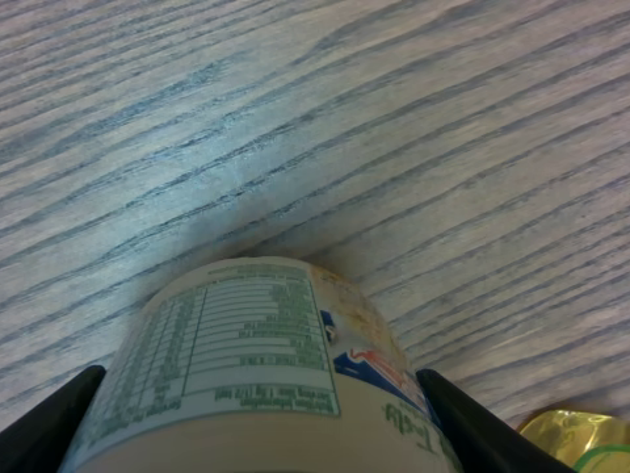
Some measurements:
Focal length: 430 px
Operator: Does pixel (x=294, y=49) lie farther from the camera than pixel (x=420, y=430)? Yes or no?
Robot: yes
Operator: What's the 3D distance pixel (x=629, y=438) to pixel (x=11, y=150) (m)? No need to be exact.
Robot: 0.21 meters
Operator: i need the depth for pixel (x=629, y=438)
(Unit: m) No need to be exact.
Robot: 0.14 meters
